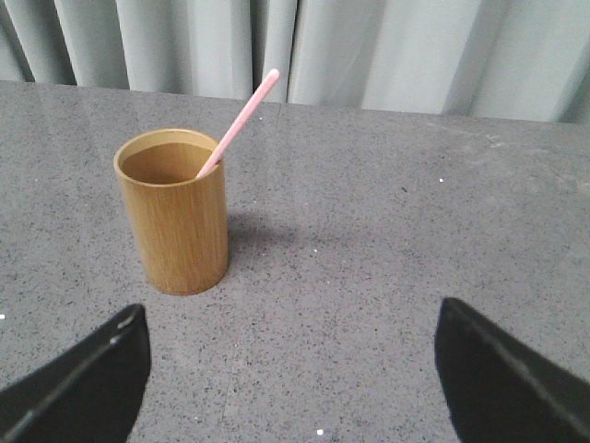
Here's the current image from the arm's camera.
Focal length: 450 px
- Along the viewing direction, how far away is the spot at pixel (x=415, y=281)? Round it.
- 44 cm
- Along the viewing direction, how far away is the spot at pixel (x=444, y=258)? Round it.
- 47 cm
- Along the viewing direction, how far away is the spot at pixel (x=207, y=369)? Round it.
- 36 cm
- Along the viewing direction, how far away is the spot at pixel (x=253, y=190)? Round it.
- 54 cm
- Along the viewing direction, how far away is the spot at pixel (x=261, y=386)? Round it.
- 36 cm
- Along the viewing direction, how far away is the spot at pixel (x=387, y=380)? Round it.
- 36 cm
